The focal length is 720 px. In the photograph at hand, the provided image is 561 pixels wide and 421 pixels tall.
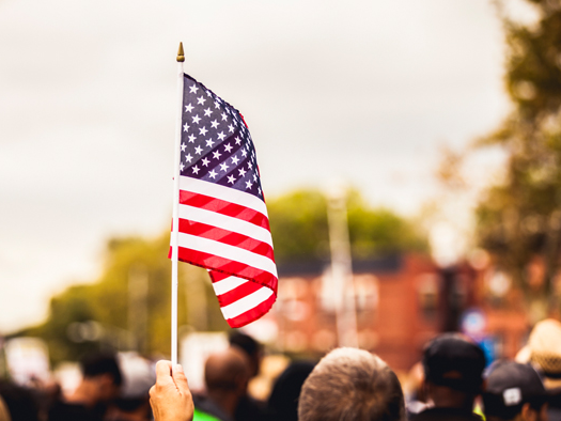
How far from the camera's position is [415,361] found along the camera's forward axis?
177ft

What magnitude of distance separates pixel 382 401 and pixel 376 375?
3.5 inches

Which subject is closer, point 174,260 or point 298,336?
point 174,260

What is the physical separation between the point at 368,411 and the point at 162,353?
200 feet

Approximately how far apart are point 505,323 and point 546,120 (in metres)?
36.1

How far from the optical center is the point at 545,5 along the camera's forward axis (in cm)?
1469

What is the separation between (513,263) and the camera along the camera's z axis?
63.9 feet

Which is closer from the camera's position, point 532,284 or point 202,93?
point 202,93

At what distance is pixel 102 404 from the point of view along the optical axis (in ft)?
17.5

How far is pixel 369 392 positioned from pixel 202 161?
4.24ft

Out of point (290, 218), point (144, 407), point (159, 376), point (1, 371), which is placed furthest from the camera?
point (290, 218)

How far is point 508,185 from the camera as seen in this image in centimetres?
1942

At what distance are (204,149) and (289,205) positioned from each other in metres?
76.0

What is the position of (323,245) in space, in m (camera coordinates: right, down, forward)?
(4.55, 3.71, 76.76)

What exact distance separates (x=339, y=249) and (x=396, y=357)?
919 centimetres

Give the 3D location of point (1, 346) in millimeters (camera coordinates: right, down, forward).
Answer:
(-10657, 5208, 26929)

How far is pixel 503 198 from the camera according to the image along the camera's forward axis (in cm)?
1962

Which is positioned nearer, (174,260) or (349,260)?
(174,260)

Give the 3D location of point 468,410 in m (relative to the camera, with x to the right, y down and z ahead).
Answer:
(0.89, 0.95, 3.43)

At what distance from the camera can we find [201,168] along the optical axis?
319 cm

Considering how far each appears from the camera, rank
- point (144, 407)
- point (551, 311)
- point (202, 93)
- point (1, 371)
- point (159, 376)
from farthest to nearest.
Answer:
point (1, 371) → point (551, 311) → point (144, 407) → point (202, 93) → point (159, 376)

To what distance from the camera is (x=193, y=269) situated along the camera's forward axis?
61487 mm

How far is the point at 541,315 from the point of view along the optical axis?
18.2 meters
